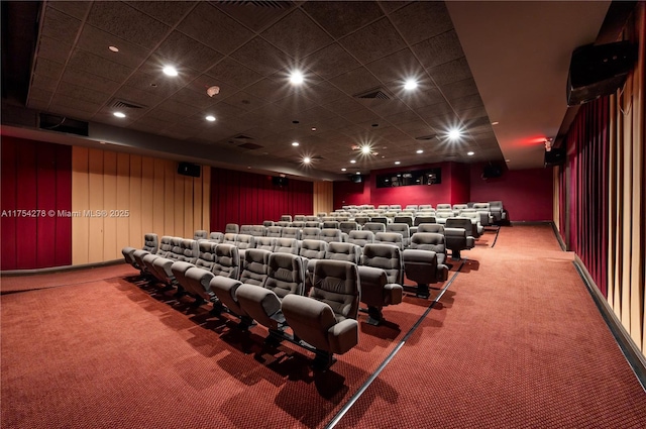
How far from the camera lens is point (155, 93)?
5.02 metres

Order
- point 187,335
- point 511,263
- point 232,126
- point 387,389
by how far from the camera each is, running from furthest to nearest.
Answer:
1. point 232,126
2. point 511,263
3. point 187,335
4. point 387,389

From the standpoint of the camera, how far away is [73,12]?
298 centimetres

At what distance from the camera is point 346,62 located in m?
3.96

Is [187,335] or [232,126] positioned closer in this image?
[187,335]

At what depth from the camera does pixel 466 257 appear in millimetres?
6164

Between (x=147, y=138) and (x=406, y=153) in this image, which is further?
(x=406, y=153)

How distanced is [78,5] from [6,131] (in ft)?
17.5

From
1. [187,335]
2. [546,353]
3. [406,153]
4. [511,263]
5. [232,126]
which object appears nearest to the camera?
[546,353]

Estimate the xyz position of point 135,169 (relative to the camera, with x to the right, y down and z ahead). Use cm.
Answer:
(-583, -141, 831)

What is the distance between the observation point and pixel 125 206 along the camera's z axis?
26.5ft

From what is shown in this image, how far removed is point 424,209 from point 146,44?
9957 mm

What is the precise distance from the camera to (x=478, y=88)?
3980 millimetres

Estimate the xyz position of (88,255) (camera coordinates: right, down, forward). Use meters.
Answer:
(-6.41, 1.13, 7.29)

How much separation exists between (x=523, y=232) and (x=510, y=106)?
6.98 metres

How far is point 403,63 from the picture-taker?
4016mm

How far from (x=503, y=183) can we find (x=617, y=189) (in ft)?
38.1

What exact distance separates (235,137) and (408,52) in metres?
5.80

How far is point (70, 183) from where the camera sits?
7.05 metres

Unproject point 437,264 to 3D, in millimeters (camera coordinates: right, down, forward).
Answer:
(1606, 707, 3740)

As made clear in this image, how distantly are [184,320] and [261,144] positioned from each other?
6.61m

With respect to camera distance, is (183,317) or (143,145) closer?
(183,317)

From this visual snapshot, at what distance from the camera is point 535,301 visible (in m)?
3.62
